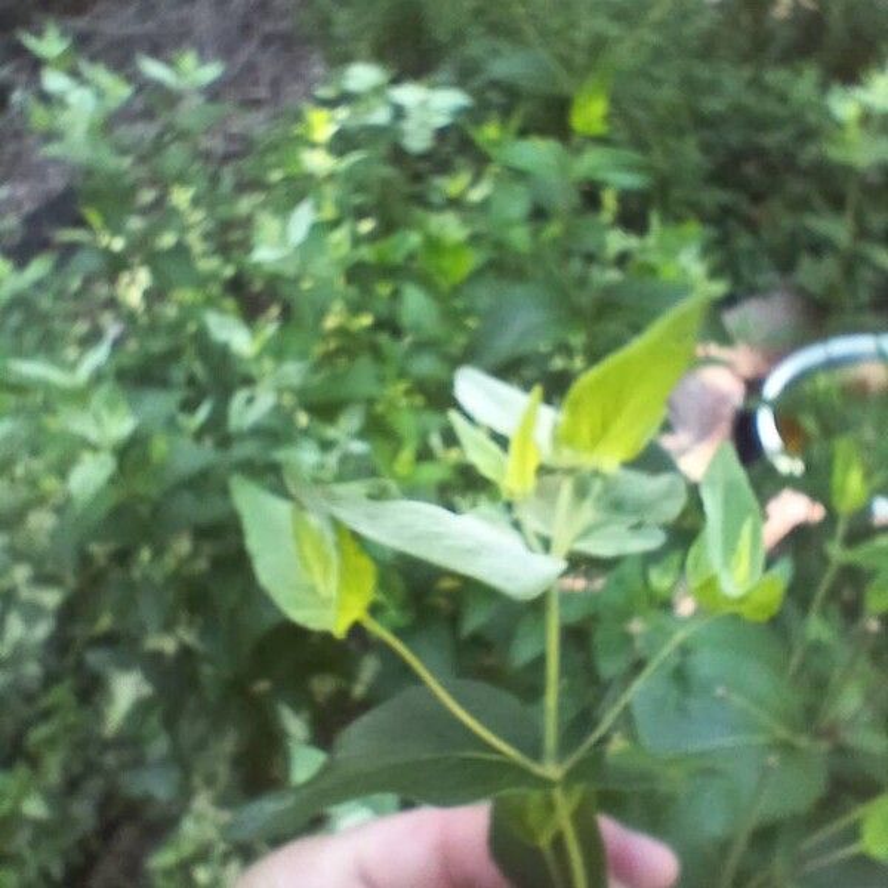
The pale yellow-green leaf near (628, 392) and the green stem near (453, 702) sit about 3 inches from each other.
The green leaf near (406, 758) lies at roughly 14 inches from the camera.
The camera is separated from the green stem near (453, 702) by 14 inches.
